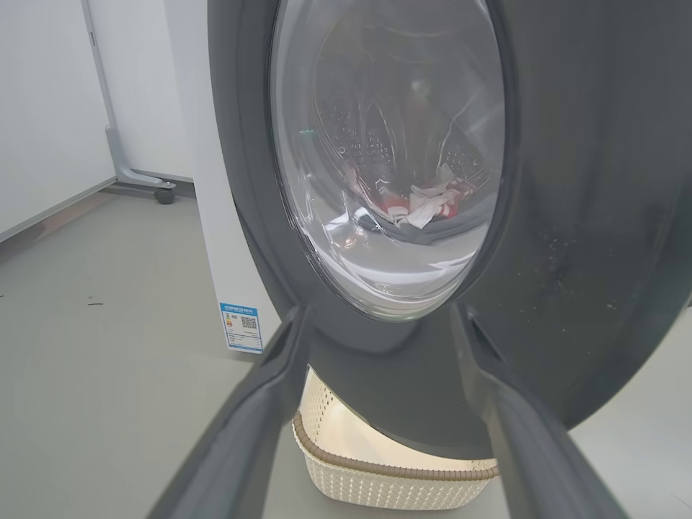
Looking at the spot at column 179, row 236 and the spot at column 346, row 471, the one further back is the spot at column 179, row 236.
From where the picture was taken, the spot at column 140, row 295 is about 647 millimetres away.
The extra depth of the spot at column 136, row 129 over the spot at column 60, row 250 is 276 millimetres.
Of the spot at column 65, row 144 and the spot at column 177, row 38, the one with the larger depth is the spot at column 65, row 144.
